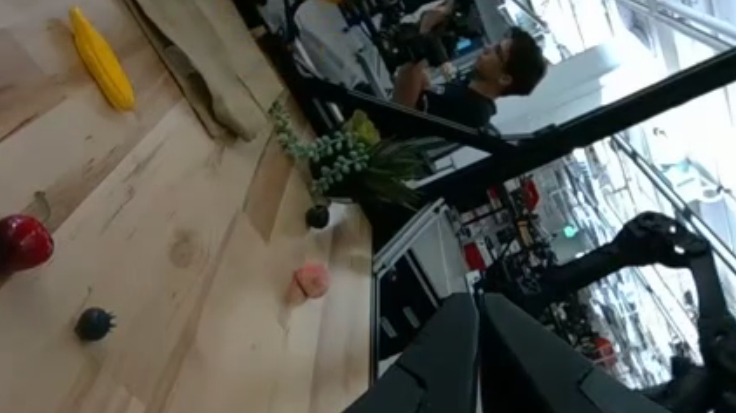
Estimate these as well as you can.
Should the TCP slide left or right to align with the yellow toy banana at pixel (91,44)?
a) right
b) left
b

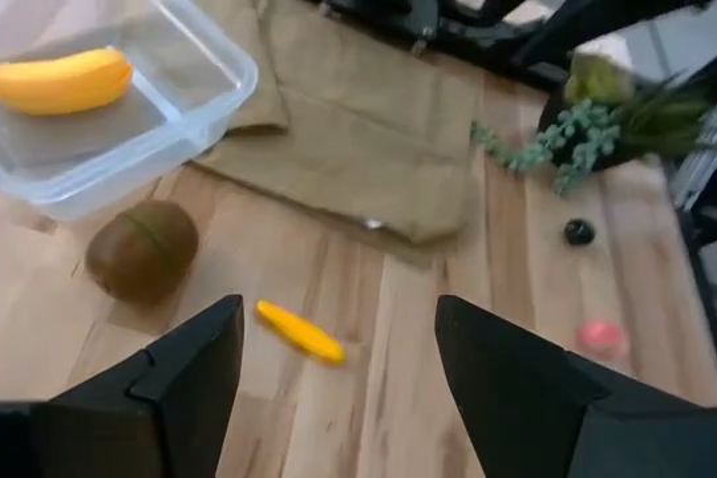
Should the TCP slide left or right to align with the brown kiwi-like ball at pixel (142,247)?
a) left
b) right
a

